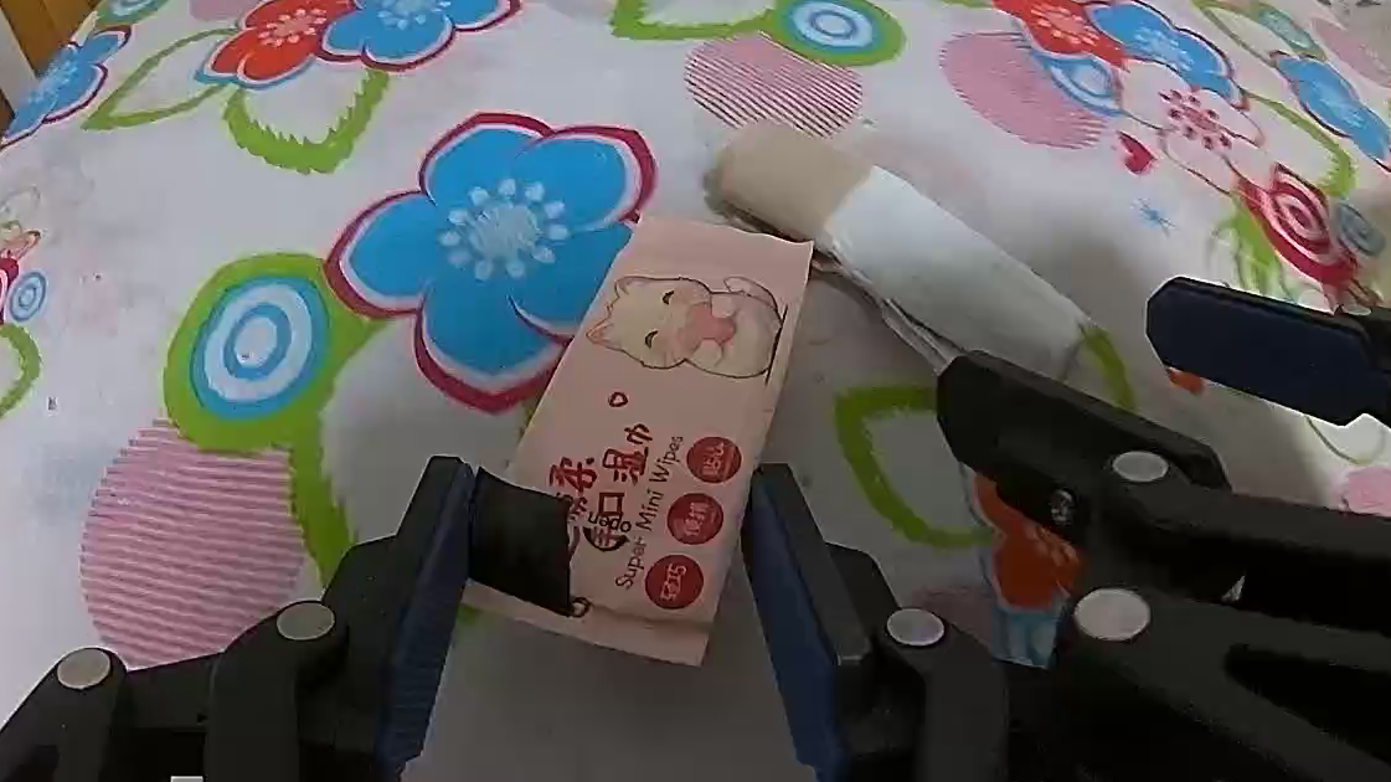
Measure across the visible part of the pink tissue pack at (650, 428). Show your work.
Actual span: about 3.8 cm
Edge pixels: (543, 395), (755, 461)
Apparent span = sqrt((755 - 543)^2 + (461 - 395)^2) = 222 px
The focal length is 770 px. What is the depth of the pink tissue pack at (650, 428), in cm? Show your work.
Distance from the camera = focal length * actual span / apparent span = 770 * 3.8 / 222 = 13.2 cm
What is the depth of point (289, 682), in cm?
6.5
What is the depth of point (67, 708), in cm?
5.5
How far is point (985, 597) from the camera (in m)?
0.121
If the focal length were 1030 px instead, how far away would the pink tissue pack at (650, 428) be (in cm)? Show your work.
Distance from the camera = focal length * actual span / apparent span = 1030 * 3.8 / 222 = 17.6 cm
